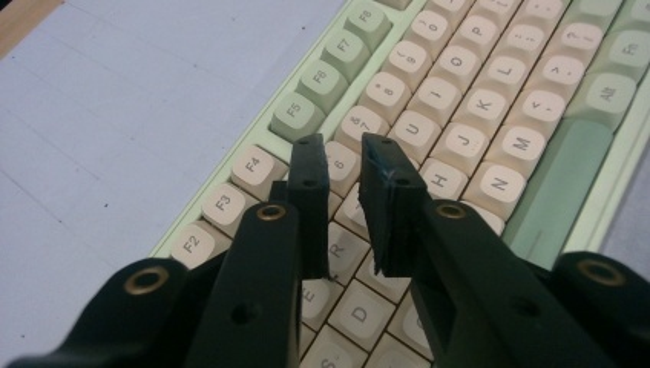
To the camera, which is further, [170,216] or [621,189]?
[170,216]

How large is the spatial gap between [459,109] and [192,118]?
14.6cm

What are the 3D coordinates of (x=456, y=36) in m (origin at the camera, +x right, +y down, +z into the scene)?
(0.058, -0.065, 0.146)

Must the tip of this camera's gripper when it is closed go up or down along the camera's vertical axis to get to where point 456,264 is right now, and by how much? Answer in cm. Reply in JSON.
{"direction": "down", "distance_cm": 1.9}

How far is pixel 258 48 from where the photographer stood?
208 millimetres

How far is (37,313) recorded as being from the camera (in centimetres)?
16.7

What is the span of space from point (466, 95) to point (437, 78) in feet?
0.046

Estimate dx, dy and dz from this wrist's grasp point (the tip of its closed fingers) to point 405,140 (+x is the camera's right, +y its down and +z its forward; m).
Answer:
(0.027, -0.013, 0.024)

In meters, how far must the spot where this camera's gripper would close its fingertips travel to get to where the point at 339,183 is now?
0.021

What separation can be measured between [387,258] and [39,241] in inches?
7.87

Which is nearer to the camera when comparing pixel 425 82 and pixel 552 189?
pixel 552 189

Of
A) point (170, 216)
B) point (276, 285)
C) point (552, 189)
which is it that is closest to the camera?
point (276, 285)

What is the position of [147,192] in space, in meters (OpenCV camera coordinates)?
(-0.098, 0.004, 0.183)

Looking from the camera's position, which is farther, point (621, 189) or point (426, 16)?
point (426, 16)

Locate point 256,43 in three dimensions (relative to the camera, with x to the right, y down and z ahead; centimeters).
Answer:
(-4.3, -8.9, 21.0)

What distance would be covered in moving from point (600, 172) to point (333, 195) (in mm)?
101

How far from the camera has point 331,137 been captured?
0.139 meters

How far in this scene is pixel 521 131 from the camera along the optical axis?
127 mm

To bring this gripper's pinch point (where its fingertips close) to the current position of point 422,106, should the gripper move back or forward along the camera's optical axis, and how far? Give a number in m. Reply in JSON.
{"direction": "forward", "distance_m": 0.028}

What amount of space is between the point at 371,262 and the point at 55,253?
0.173 metres

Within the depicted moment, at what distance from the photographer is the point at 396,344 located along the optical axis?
108 mm

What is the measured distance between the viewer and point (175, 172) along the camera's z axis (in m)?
0.184

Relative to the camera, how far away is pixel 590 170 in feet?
0.391

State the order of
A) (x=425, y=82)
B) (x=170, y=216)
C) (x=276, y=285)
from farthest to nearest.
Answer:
(x=170, y=216), (x=425, y=82), (x=276, y=285)

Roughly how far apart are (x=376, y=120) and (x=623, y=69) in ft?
0.324

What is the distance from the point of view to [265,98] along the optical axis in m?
0.192

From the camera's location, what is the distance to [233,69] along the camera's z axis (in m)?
0.205
